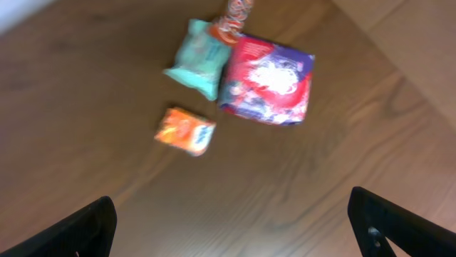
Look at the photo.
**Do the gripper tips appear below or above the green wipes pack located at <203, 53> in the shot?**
below

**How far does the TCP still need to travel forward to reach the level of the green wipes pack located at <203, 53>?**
32.4 cm

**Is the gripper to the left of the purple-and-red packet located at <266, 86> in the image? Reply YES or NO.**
YES

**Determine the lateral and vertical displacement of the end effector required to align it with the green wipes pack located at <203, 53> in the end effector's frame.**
3.9 cm to the left; 2.3 cm up

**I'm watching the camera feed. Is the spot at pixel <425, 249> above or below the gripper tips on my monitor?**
below

